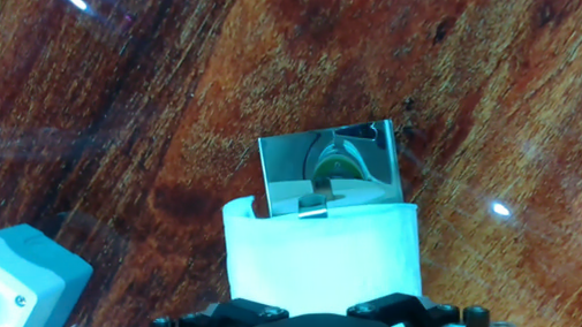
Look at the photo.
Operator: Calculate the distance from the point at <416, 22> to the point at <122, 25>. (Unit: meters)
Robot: Approximately 0.218 meters.
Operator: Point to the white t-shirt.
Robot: I can't see the white t-shirt here.
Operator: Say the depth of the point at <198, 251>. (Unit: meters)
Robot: Estimated at 0.406 meters.
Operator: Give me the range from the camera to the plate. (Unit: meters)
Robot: About 0.381 meters from the camera.
